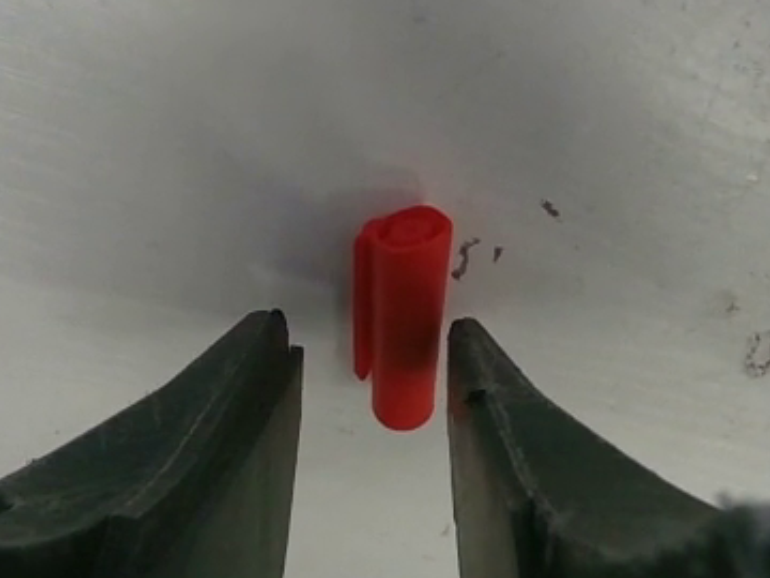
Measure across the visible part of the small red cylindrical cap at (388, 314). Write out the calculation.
True size ≈ 1.4 cm
Edge pixels: (354, 311), (441, 321)
Apparent size = sqrt((441 - 354)^2 + (321 - 311)^2) = 88 px
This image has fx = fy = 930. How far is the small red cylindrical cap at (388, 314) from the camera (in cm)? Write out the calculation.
Depth = focal length * true size / apparent size = 930 * 1.4 / 88 = 14.8 cm
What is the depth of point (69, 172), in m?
0.136
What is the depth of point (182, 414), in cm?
9.9
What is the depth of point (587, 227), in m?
0.150
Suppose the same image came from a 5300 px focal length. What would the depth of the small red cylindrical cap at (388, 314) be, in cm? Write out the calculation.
Depth = focal length * true size / apparent size = 5300 * 1.4 / 88 = 84.3 cm
